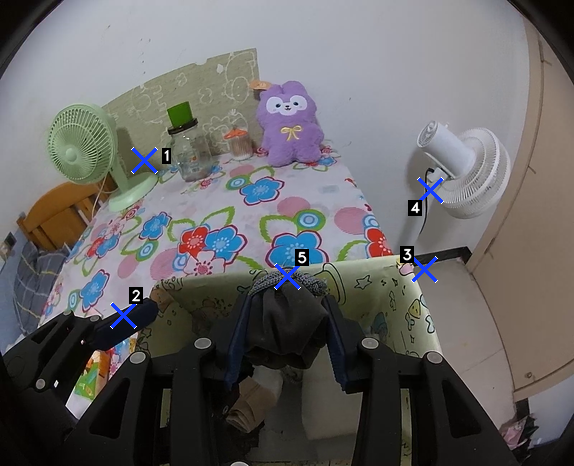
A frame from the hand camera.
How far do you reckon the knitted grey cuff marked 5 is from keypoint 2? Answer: 107 mm
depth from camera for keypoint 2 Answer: 105 mm
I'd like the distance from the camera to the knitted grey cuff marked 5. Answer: 125 mm
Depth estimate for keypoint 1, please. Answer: 551 mm
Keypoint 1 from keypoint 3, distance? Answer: 1379 mm
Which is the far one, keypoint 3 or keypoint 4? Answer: Keypoint 3
